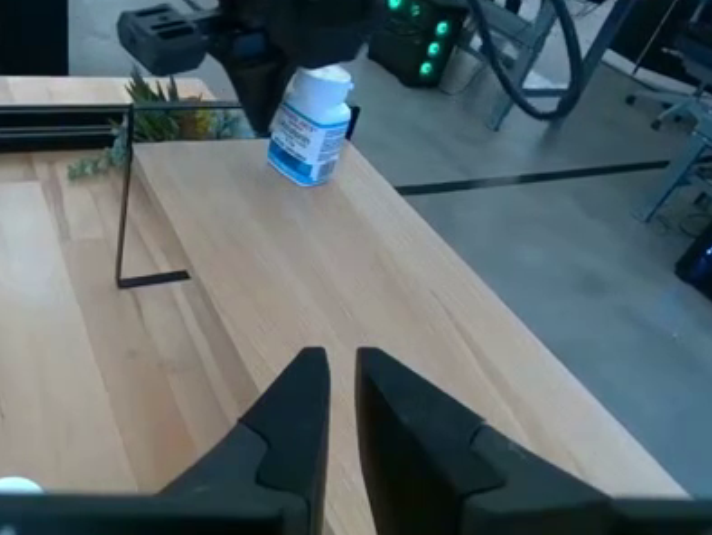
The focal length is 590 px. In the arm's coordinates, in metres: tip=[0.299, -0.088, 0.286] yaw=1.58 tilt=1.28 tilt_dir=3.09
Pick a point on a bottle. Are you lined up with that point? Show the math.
Bottle: pixel (309, 131)
Spot straight below the gripper: below the image
Gap right in the image ≈ 0.030 m
Gap up in the image ≈ 0.333 m
Image right, in the arm's axes = (cos(yaw), sin(yaw)) = (cos(1.58), sin(1.58)) = (-0.009, 1.000)
Image up, in the arm's axes = (-sin(yaw), cos(yaw)) = (-1.000, -0.009)
Move = gap right × image right + gap up × image up = 0.030 × (-0.009, 1.000) + 0.333 × (-1.000, -0.009) = (-0.333, 0.027) m
Target = tip + move = (0.299, -0.088) + (-0.333, 0.027) = (-0.034, -0.061) m
Distance to move = √((-0.333)² + 0.027²) = 0.334 m
Lined up (within 0.02 m)? 0.334 ≥ 0.02, so no
